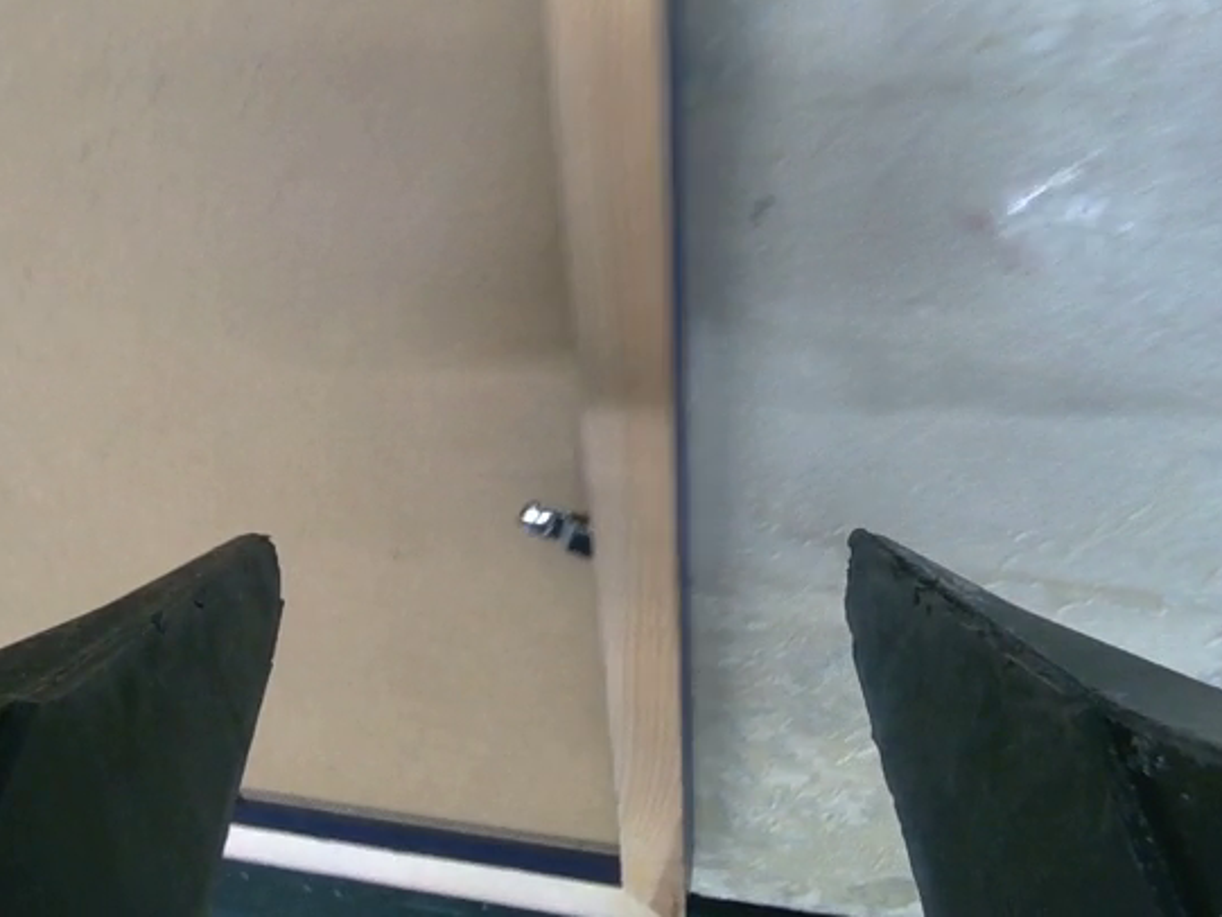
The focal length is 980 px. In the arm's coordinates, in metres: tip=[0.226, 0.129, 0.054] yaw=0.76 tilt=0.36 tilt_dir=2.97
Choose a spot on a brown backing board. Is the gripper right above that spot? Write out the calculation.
Brown backing board: pixel (80, 226)
Going straight down, the gripper lands at: (596, 463)
Error right in the picture ≈ -0.103 m
Error up in the picture ≈ 0.031 m
Picture right, in the arm's axes = (cos(yaw), sin(yaw)) = (cos(0.76), sin(0.76)) = (0.725, 0.689)
Picture up, in the arm's axes = (-sin(yaw), cos(yaw)) = (-0.689, 0.725)
Move = error right × picture right + error up × picture up = -0.103 × (0.725, 0.689) + 0.031 × (-0.689, 0.725) = (-0.096, -0.048) m
New position = tip + move = (0.226, 0.129) + (-0.096, -0.048) = (0.130, 0.081) m
Distance to move = √((-0.096)² + (-0.048)²) = 0.107 m
Lined up (within 0.02 m)? 0.107 ≥ 0.02, so no
